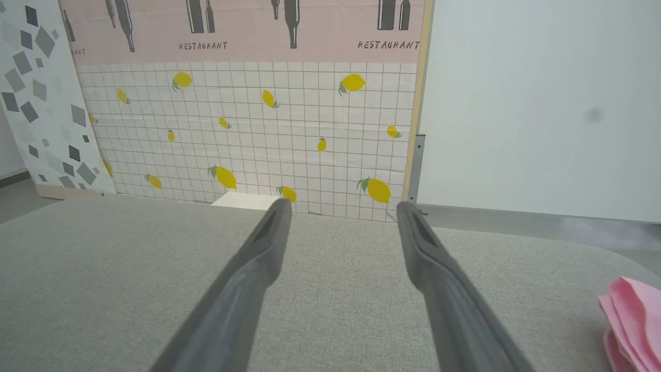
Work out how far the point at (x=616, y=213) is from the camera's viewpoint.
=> 95 cm.
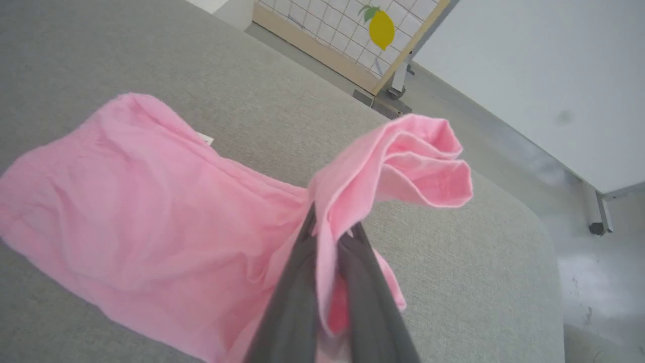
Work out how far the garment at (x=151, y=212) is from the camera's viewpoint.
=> 16 cm.
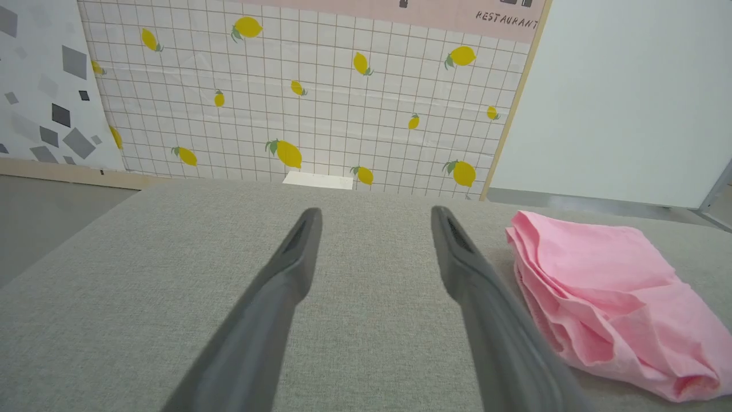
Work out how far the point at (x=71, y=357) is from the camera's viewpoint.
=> 19 cm.
